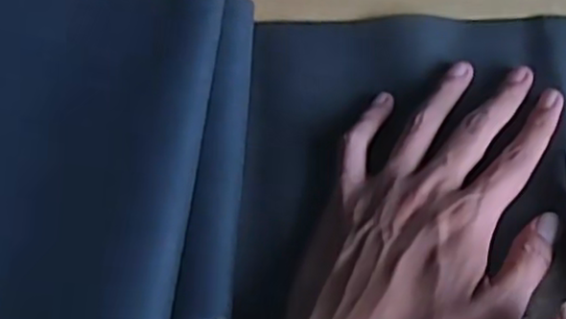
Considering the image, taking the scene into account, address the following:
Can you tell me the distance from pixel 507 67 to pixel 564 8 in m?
0.064

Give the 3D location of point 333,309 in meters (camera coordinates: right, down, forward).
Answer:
(0.024, 0.071, 0.328)

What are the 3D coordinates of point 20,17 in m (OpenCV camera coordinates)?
(-0.142, -0.077, 0.428)

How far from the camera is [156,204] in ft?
1.238

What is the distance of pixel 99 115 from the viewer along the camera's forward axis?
1.310 ft

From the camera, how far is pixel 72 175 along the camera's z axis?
0.385 metres

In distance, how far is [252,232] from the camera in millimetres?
382

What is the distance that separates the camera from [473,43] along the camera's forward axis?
41.9 centimetres

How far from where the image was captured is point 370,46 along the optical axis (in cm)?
43.0

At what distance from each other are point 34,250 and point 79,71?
0.332 ft

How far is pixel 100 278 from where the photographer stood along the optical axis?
1.189 ft

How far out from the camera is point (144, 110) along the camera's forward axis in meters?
0.400

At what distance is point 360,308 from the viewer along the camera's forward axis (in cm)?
32.3

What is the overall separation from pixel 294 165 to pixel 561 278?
0.525 ft

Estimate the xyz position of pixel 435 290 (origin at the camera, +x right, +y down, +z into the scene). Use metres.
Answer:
(0.071, 0.062, 0.317)

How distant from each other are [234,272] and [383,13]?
188 millimetres

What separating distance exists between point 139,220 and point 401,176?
0.446ft

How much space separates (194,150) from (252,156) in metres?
0.033
